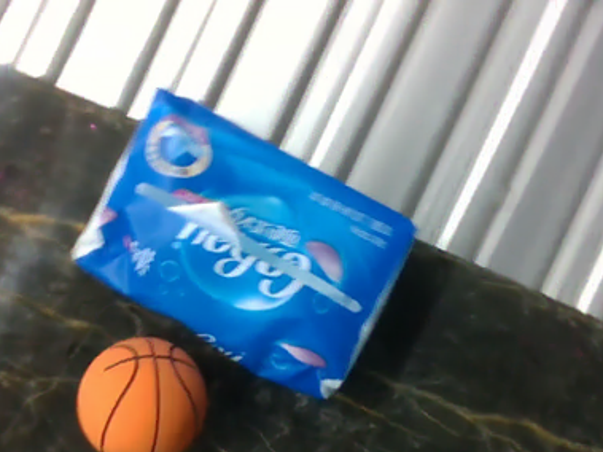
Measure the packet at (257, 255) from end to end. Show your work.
True size ≈ 13.9 cm
Endpoints: (112, 176), (374, 319)
Apparent size = √((374 - 112)² + (319 - 176)²) = 298 px
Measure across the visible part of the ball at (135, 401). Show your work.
True size ≈ 5.9 cm
Endpoints: (77, 401), (206, 401)
Apparent size = 206 - 77 = 129 px
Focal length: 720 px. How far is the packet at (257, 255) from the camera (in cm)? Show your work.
Distance = focal length × true size / apparent size = 720 × 13.9 / 298 = 33.6 cm
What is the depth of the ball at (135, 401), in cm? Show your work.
Distance = focal length × true size / apparent size = 720 × 5.9 / 129 = 32.9 cm
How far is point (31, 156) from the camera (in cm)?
38.2
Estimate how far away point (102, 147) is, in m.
0.38
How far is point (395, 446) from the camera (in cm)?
37.4
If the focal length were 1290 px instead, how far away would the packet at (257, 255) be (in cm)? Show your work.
Distance = focal length × true size / apparent size = 1290 × 13.9 / 298 = 60.2 cm
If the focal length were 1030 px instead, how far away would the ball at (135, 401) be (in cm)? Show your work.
Distance = focal length × true size / apparent size = 1030 × 5.9 / 129 = 47.1 cm
